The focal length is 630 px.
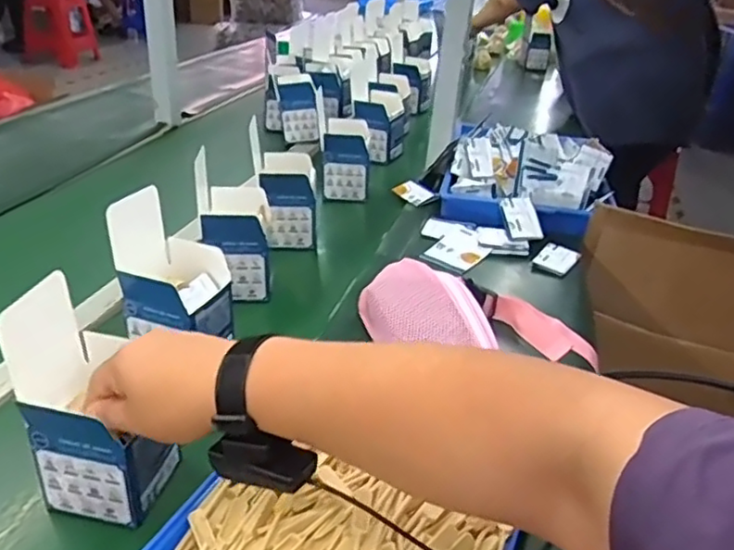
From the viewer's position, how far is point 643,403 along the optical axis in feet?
1.084

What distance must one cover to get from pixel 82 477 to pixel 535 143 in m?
0.840

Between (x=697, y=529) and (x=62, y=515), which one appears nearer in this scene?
(x=697, y=529)

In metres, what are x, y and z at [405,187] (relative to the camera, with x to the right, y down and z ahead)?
(0.069, -0.156, 1.128)

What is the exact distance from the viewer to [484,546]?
0.458m

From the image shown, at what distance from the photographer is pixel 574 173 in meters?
1.019

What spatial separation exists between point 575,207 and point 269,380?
28.41 inches

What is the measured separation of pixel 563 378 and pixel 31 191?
3.405ft

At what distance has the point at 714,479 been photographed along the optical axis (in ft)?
0.841

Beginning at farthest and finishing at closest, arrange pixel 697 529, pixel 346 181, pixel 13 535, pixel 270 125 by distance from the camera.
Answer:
pixel 270 125 → pixel 346 181 → pixel 13 535 → pixel 697 529

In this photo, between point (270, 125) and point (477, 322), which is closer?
point (477, 322)

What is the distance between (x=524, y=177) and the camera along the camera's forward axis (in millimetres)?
1024

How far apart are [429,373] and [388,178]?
3.214ft

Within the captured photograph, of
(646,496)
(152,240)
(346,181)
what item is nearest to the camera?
(646,496)

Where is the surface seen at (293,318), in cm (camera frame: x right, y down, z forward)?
(-11.6, 6.8, 100.5)

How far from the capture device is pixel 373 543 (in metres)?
0.447

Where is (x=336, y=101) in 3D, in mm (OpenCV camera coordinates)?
(-67, -390, 1427)

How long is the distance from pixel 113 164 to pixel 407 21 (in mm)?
1255

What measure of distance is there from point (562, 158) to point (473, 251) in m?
0.279

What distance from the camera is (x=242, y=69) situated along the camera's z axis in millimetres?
1925

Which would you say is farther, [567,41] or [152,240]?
[567,41]

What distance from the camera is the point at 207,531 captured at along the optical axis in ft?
1.552

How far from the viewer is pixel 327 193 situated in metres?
1.124
